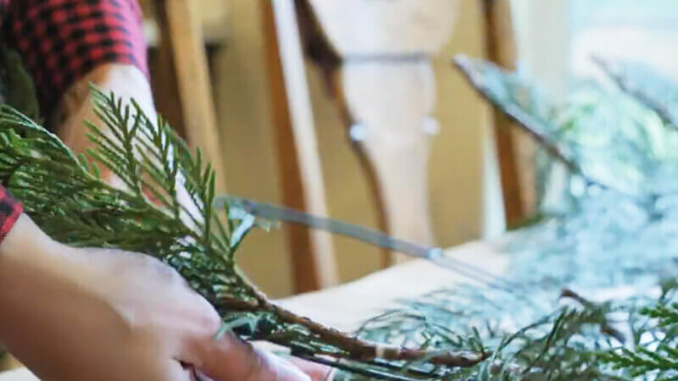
> width of the twig seen at (530, 125)? Answer in cm.
1.0
> The thin wire seen at (369, 238) and the pine sprig seen at (126, 210): distance? Answer in cm.
38.7
> How far is the pine sprig seen at (126, 210) from where the picture was taken? Answer in cm.
61.9
